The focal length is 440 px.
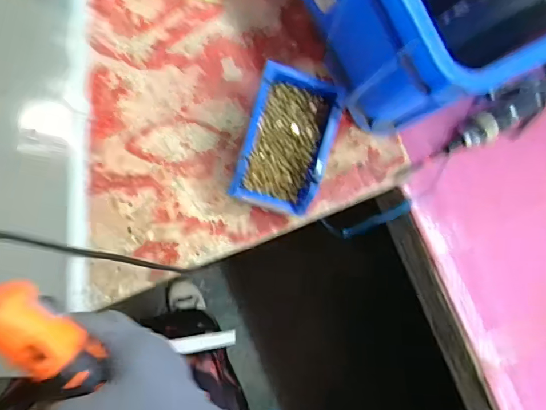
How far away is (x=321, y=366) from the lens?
1.322 metres

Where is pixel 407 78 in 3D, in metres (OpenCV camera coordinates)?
(0.139, -0.131, 0.464)

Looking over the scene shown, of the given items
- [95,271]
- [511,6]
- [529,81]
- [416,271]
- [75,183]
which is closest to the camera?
[75,183]

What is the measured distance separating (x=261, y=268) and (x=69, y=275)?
111.8 centimetres

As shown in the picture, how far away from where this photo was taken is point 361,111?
573 millimetres

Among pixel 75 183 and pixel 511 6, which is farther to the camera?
pixel 511 6

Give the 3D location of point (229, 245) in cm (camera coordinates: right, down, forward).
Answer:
(-5.6, 5.1, 55.6)

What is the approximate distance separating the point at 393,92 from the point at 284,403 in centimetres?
120.6

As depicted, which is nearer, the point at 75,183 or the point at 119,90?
the point at 75,183

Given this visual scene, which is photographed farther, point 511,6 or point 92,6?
point 92,6

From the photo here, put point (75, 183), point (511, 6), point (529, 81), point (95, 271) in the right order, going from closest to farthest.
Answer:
point (75, 183)
point (511, 6)
point (95, 271)
point (529, 81)

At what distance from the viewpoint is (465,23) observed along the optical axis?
1.523 feet

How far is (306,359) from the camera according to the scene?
1367 millimetres

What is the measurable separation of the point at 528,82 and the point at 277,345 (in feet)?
3.595

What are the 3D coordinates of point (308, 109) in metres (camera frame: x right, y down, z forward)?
(0.043, -0.117, 0.539)

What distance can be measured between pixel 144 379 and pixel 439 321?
0.508 meters

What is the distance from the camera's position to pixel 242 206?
561mm

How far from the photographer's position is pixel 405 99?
510 mm

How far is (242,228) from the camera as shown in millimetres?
562

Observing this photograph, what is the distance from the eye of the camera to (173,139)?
0.553m

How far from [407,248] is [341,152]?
199 mm

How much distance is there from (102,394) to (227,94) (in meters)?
0.391

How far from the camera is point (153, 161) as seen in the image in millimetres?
549
